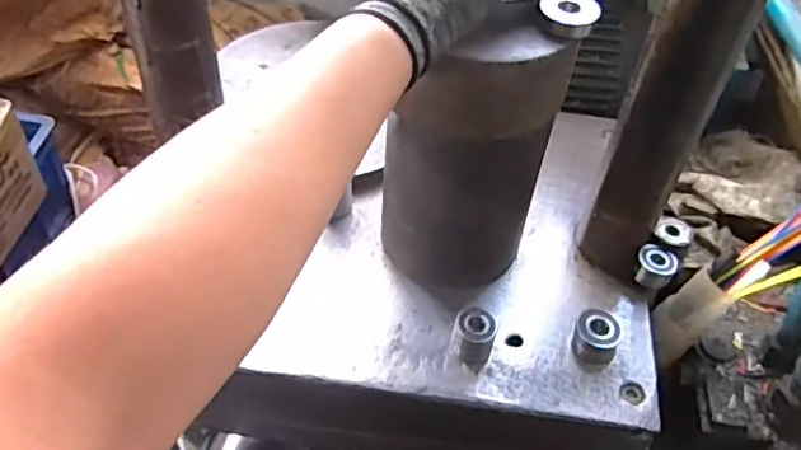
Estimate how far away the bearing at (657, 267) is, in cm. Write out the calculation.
Opposite edges: (637, 253), (678, 272)
Real span ~ 4.0 cm
Apparent span = sqrt((678 - 637)**2 + (272 - 253)**2) = 45 px
Focal length ~ 720 px
Distance = focal length * real span / apparent span = 720 * 4.0 / 45 = 64.0 cm
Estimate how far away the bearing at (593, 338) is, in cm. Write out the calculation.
Opposite edges: (595, 309), (595, 368)
Real span ~ 4.9 cm
Apparent span = 368 - 309 = 59 px
Distance = focal length * real span / apparent span = 720 * 4.9 / 59 = 59.8 cm
